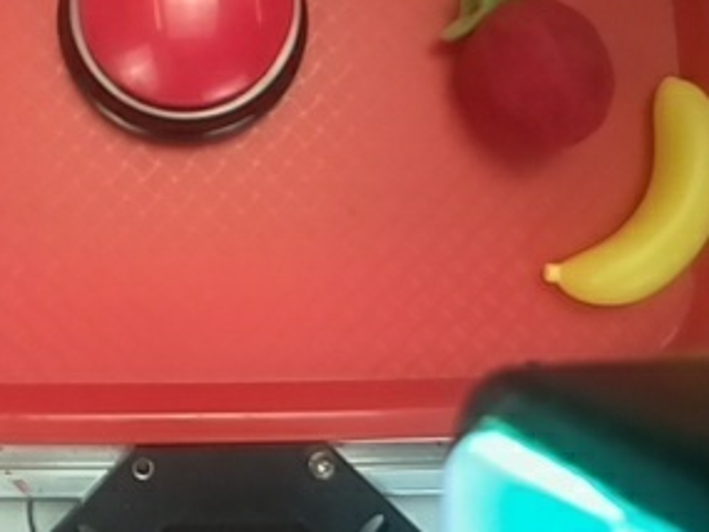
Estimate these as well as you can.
1. Estimate depth: the spot at 322,403. Report lengths in centimeters.
28.6 centimetres
2. How far is the spot at 421,299 from where the picture was taken? Report lengths in centimeters.
30.7 centimetres
3. In the actual world, the spot at 339,6 is how far from the spot at 404,374? Report lengths in centimeters.
13.5 centimetres
4. How far away from the viewer does the spot at 563,282 sit? Report lengths in centimeters.
31.3 centimetres
5. Give me the range from the camera to the spot at 501,95. Report lengths in centimeters.
28.8 centimetres
6. Give me the direct distance from the spot at 563,282 to the spot at 501,95. Report lengths in centimeters.
7.1 centimetres
7. The spot at 404,374 is how far from the camera? Report lengths in centimeters.
30.5 centimetres
